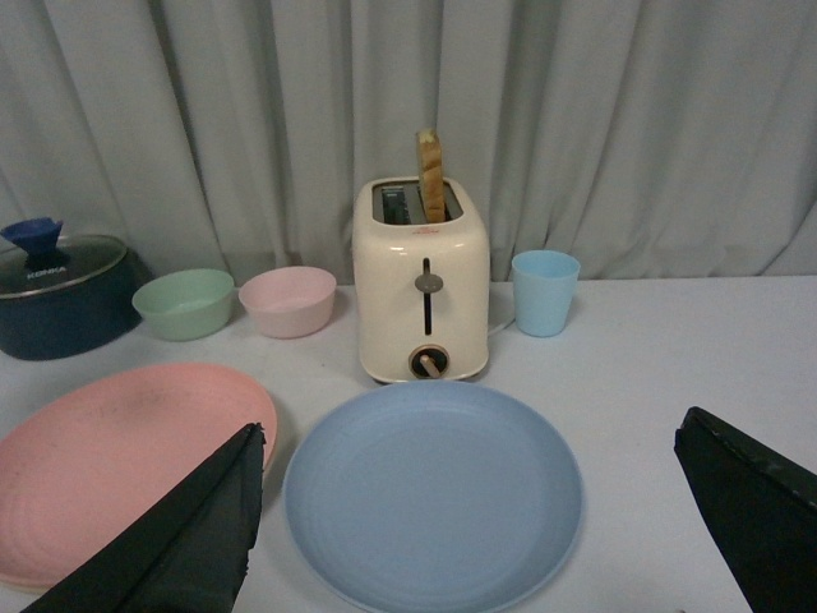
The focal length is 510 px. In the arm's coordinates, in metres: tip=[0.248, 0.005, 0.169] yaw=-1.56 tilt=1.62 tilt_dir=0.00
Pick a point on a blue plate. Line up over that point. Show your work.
Blue plate: at (434, 491)
Spot straight below the gripper: below the picture
Gap right in the picture ≈ 0.005 m
Gap up in the picture ≈ 0.209 m
Picture right, in the arm's axes = (cos(yaw), sin(yaw)) = (cos(-1.56), sin(-1.56)) = (0.011, -1.000)
Picture up, in the arm's axes = (-sin(yaw), cos(yaw)) = (1.000, 0.011)
Move = gap right × picture right + gap up × picture up = 0.005 × (0.011, -1.000) + 0.209 × (1.000, 0.011) = (0.209, -0.003) m
New position = tip + move = (0.248, 0.005) + (0.209, -0.003) = (0.457, 0.002) m
Length of the move = √(0.209² + (-0.003)²) = 0.209 m
Lined up to begin with (within 0.02 m)? 0.209 ≥ 0.02, so no
